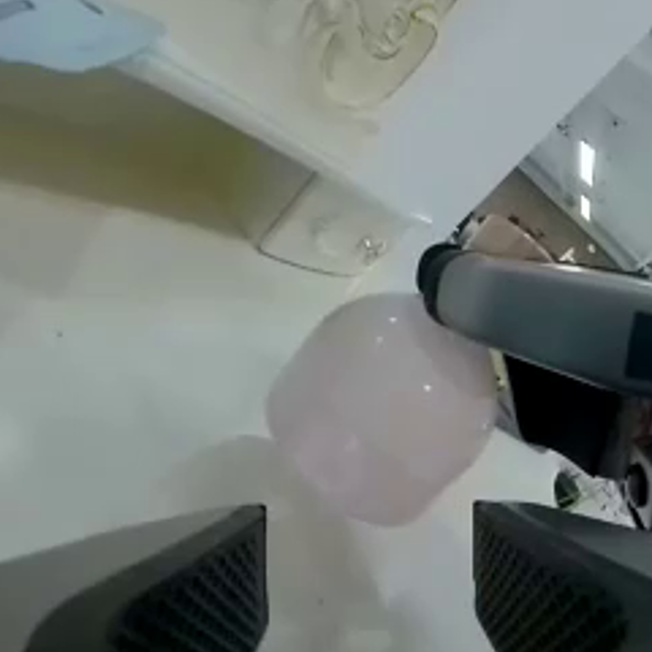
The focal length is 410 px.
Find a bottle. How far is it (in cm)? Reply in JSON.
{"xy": [384, 406], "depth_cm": 11.4}
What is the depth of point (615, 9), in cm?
53.5
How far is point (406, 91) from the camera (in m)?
0.402
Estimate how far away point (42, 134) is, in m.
0.184
